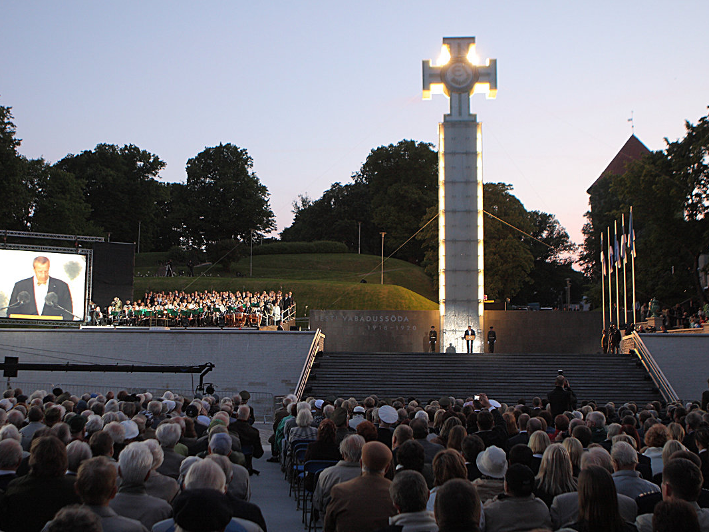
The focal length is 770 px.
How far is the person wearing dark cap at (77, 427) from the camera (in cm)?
740.6
